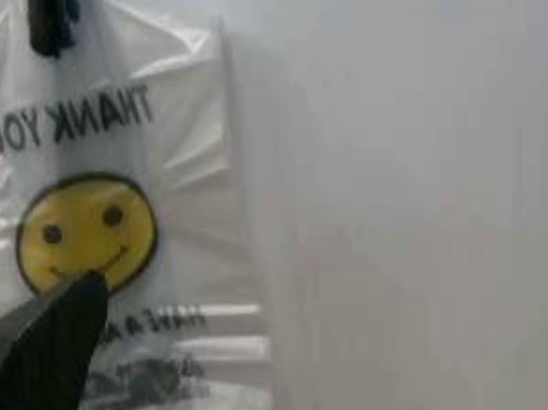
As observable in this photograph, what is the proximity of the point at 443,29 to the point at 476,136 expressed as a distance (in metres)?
0.081

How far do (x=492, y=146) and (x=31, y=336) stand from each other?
53.4cm

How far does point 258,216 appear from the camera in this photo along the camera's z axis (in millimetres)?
563

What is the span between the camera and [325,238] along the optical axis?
0.572 meters

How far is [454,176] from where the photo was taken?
566 mm

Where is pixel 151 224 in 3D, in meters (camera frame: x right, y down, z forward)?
(-0.111, 0.014, 0.535)

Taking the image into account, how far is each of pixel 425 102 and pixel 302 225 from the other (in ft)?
0.478

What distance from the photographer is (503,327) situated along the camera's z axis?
0.577 metres

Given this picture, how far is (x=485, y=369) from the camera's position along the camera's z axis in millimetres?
581

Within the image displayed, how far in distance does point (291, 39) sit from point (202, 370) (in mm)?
246

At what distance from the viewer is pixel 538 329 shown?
57.5 cm

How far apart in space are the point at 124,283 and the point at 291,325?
0.162 meters

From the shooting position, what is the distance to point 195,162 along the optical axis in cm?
51.7

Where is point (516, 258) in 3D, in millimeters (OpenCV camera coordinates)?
(238, 40, 570)

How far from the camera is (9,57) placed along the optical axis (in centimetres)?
54.8

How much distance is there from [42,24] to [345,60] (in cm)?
26.4

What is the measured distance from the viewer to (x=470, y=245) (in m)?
0.571

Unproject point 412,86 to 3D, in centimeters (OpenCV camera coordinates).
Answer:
(13.1, -8.3, 56.0)
